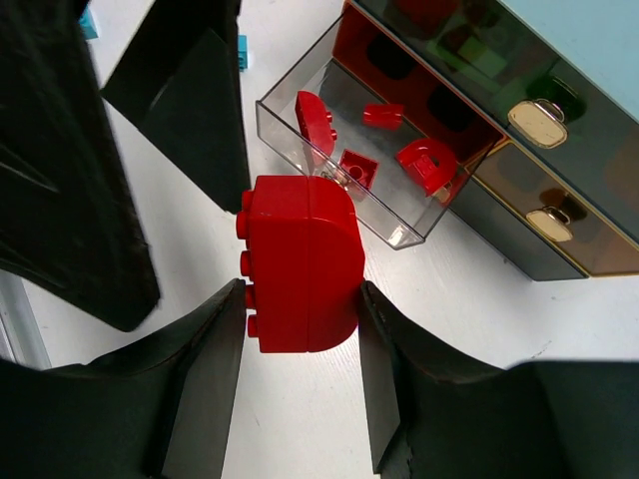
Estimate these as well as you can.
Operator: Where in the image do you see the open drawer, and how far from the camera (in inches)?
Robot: (303, 63), 12 inches
